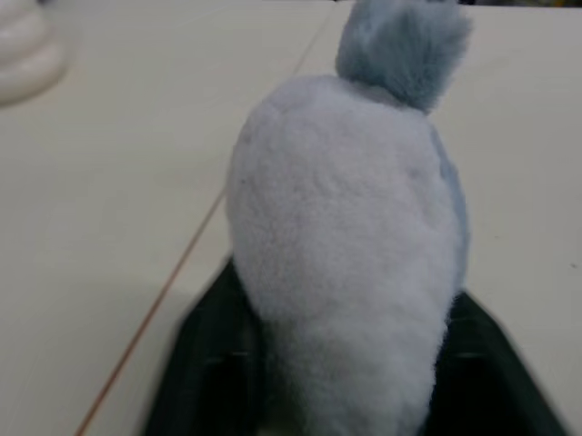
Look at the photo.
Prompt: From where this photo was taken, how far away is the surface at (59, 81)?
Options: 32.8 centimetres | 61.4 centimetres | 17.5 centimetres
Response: 32.8 centimetres

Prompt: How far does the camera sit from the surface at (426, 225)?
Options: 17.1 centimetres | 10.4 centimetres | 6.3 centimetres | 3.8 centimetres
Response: 6.3 centimetres

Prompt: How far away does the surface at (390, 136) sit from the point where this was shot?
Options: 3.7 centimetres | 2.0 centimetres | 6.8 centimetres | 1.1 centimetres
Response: 6.8 centimetres

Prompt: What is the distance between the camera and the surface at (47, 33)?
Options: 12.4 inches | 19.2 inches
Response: 12.4 inches

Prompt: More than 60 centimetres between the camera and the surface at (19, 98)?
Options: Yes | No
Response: No

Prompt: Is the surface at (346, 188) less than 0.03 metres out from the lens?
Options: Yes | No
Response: No

